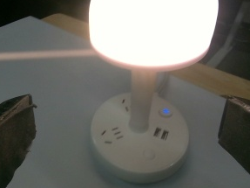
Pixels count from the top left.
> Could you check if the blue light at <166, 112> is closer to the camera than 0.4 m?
Yep
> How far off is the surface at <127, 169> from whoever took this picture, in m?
Approx. 0.190 m
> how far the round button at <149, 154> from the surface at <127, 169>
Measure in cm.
Approx. 2.8 cm
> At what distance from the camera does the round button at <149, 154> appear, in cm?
Approx. 20.2 cm
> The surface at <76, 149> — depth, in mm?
Approx. 233 mm
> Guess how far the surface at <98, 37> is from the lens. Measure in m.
Approx. 0.130 m
